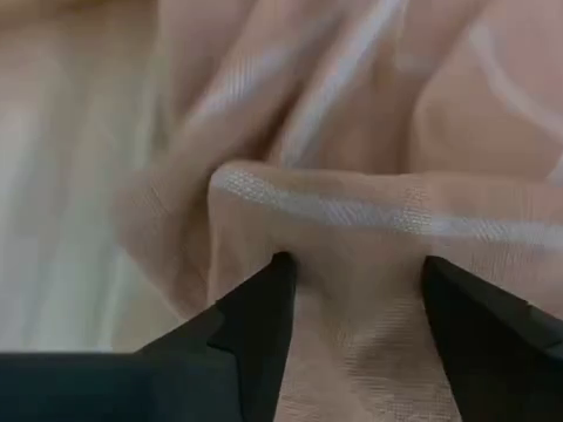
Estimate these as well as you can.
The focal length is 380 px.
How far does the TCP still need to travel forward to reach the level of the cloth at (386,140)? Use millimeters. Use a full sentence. The axial distance from the jaws to the cloth at (386,140) is 56 millimeters.
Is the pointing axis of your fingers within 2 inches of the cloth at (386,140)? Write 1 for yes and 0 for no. 1
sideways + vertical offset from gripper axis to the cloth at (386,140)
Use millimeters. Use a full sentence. Aligning the claw with the cloth at (386,140) in gripper coordinates takes 9 millimeters to the right and 29 millimeters up.
